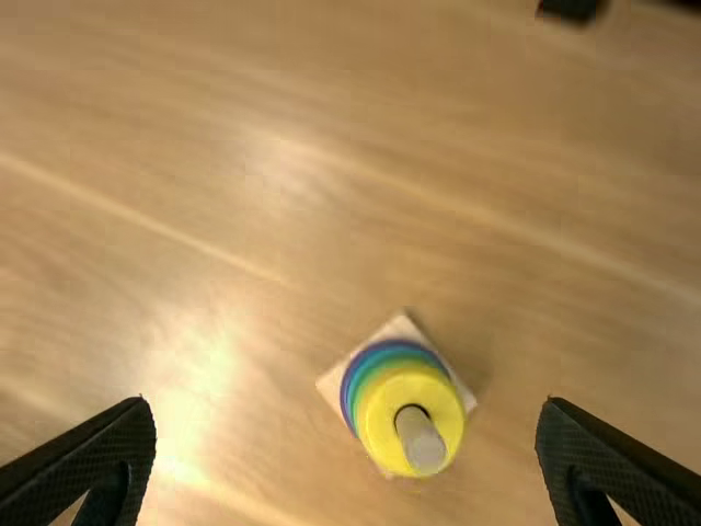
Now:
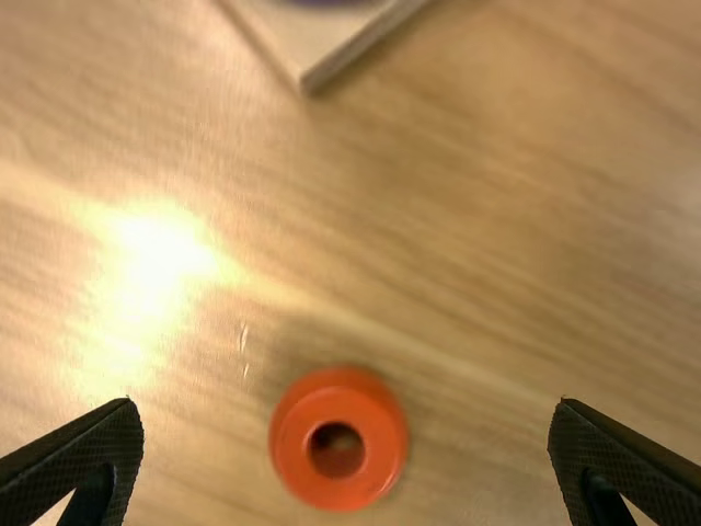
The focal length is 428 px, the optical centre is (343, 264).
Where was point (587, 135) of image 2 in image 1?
[520, 484]
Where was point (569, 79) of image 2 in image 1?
[509, 457]
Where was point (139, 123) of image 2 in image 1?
[309, 477]
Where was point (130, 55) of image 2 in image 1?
[305, 444]
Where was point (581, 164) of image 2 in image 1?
[517, 499]
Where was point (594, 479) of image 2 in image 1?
on the gripper
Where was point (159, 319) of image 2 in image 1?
out of view
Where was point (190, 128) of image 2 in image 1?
[333, 480]
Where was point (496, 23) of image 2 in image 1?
[474, 430]
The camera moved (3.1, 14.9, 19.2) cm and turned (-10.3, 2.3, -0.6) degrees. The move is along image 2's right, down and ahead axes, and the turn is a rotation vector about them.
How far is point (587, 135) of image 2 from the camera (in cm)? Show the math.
Same point in image 1: (520, 484)
Lens distortion: small
Without the rotation = (520, 484) rotated by (10.3, -2.3, 0.6) degrees = (487, 393)
Disparity in y = 393 - 135 = 258 px
Pixels from centre = 393 - 264 = 129 px
Depth = (focal length · move down - pixels from centre · move ahead) / disparity = (428 · 14.9 - 129 · 19.2) / 258 = (6377.2 - 2476.8) / 258 = 3900.4 / 258 = 15.1 cm
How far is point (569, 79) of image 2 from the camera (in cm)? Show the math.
Same point in image 1: (509, 457)
Lens distortion: small
Without the rotation = (509, 457) rotated by (10.3, -2.3, 0.6) degrees = (479, 370)
Disparity in y = 370 - 79 = 291 px
Pixels from centre = 370 - 264 = 106 px
Depth = (focal length · move down - pixels from centre · move ahead) / disparity = (428 · 14.9 - 106 · 19.2) / 291 = (6377.2 - 2035.2) / 291 = 4342 / 291 = 14.9 cm
